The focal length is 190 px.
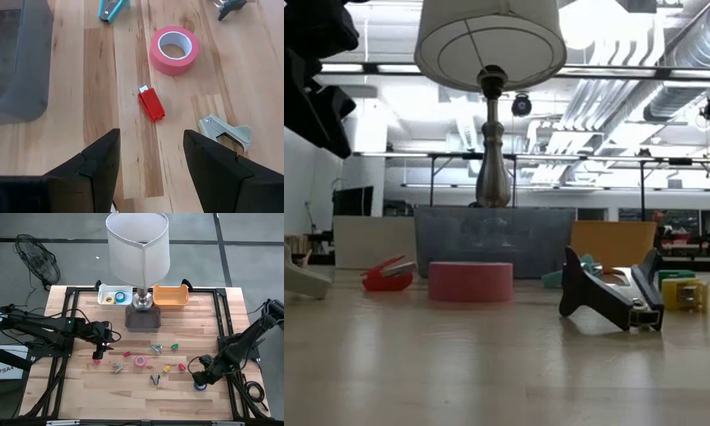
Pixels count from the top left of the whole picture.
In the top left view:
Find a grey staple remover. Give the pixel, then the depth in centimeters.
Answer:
(226, 128), 21.6 centimeters

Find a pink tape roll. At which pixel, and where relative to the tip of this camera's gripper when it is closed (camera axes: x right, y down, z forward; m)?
(175, 49), offset (0.040, -0.099, 0.161)

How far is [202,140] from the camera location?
8.8 centimetres

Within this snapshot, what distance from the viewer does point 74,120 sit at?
0.23 m

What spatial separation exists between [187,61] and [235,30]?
110mm

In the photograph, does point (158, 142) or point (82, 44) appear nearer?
point (158, 142)

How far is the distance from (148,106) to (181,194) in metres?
0.10

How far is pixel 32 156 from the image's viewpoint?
0.22 metres

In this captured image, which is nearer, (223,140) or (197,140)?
(197,140)

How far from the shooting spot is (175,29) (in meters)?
0.25

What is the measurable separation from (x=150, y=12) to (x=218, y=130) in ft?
0.65

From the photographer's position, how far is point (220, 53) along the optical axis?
0.27 m

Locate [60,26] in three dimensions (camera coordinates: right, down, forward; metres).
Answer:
(-0.120, -0.118, 0.279)

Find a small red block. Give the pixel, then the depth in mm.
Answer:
(151, 105), 224 mm

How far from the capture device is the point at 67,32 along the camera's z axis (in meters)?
0.28

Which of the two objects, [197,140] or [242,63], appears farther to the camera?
[242,63]

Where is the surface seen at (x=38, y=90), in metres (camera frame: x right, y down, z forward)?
(-0.118, -0.018, 0.213)

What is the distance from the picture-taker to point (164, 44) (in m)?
0.26

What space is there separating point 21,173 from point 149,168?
14.8 cm

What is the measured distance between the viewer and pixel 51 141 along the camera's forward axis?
0.737 feet
